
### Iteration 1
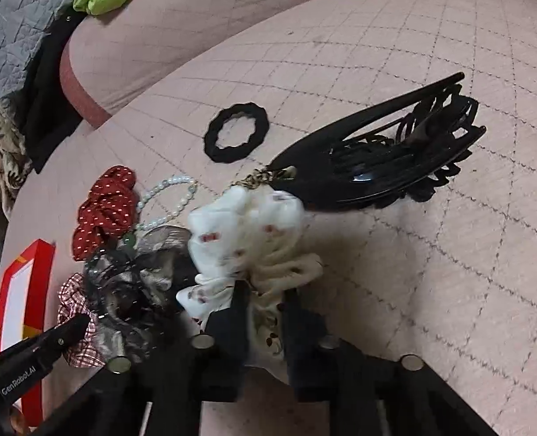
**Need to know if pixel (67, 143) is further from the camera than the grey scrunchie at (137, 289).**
yes


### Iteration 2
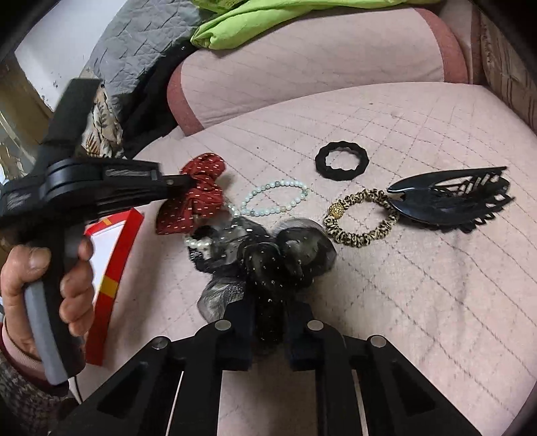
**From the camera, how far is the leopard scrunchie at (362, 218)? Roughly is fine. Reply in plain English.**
The camera sees the leopard scrunchie at (362, 218) at a depth of 16 centimeters.

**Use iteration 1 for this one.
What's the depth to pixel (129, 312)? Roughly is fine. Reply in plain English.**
Measured from the camera, pixel (129, 312) is 13 centimeters away.


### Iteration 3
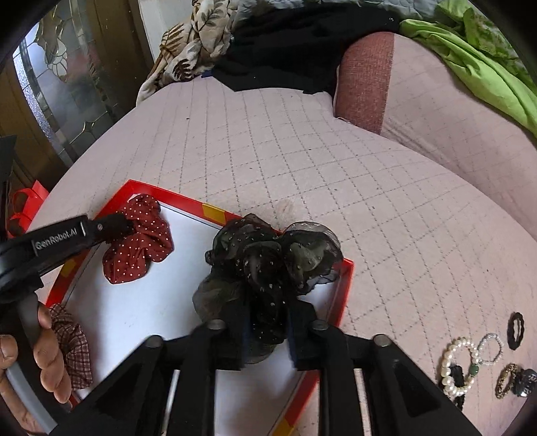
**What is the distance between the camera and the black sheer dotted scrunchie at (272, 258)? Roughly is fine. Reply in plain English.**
The camera is separated from the black sheer dotted scrunchie at (272, 258) by 11 centimeters.

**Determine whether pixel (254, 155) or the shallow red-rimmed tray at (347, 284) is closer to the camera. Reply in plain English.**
Of the two, pixel (254, 155) and the shallow red-rimmed tray at (347, 284), the one nearest the camera is the shallow red-rimmed tray at (347, 284).

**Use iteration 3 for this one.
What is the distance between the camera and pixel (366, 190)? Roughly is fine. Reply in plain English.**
From the lens, pixel (366, 190) is about 22 centimeters away.

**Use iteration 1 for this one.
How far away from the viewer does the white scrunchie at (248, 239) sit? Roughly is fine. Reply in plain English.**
The white scrunchie at (248, 239) has a depth from the camera of 11 centimeters.

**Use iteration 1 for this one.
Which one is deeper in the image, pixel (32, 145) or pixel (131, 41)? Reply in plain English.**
Of pixel (131, 41) and pixel (32, 145), the more remote from the camera is pixel (32, 145).

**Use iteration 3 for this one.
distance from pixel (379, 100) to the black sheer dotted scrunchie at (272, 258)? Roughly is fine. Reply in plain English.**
Measured point to point, pixel (379, 100) and the black sheer dotted scrunchie at (272, 258) are 35 centimeters apart.

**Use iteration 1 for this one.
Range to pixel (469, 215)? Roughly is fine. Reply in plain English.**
Pixel (469, 215) sits 11 centimeters from the camera.

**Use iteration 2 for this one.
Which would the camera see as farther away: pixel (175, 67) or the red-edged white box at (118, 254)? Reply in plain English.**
Comparing how far pixel (175, 67) and the red-edged white box at (118, 254) are from the camera, the farther is pixel (175, 67).

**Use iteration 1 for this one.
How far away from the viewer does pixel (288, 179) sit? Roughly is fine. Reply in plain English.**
Relative to the camera, pixel (288, 179) sits at a depth of 14 centimeters.

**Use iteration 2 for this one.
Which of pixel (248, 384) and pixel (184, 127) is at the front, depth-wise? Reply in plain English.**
Out of pixel (248, 384) and pixel (184, 127), closest to the camera is pixel (248, 384).

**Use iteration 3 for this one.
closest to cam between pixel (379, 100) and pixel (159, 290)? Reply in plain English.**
Of pixel (379, 100) and pixel (159, 290), the shallower in depth is pixel (159, 290).

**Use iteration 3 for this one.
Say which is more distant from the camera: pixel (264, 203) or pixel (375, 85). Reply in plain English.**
In terms of distance to the camera, between pixel (264, 203) and pixel (375, 85) the larger belongs to pixel (375, 85).

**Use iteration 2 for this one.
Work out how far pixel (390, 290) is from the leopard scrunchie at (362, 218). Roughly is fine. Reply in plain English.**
Between pixel (390, 290) and the leopard scrunchie at (362, 218), the distance is 7 centimeters.

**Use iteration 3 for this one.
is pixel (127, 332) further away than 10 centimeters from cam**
yes

